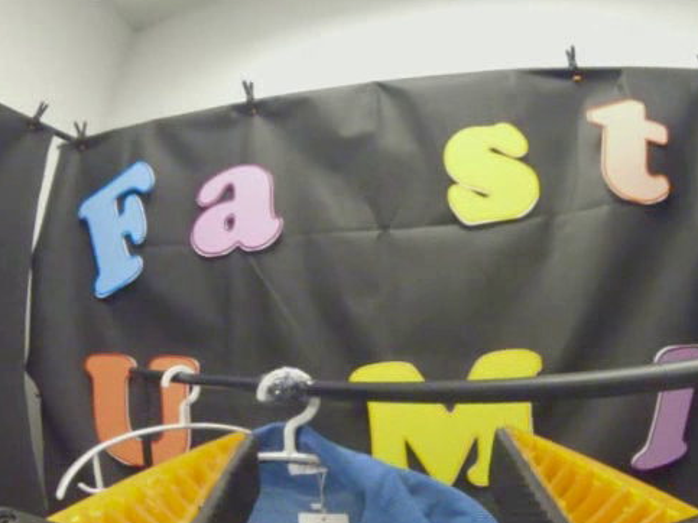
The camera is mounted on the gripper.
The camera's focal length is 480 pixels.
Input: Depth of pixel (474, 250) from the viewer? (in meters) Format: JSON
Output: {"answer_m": 0.862}
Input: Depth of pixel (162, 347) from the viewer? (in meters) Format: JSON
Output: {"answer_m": 0.906}
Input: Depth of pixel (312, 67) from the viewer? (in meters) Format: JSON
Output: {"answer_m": 1.576}
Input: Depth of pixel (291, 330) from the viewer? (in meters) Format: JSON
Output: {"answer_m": 0.889}
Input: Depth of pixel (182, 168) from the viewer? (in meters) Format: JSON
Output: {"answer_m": 1.035}
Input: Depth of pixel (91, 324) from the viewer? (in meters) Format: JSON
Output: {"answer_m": 0.948}
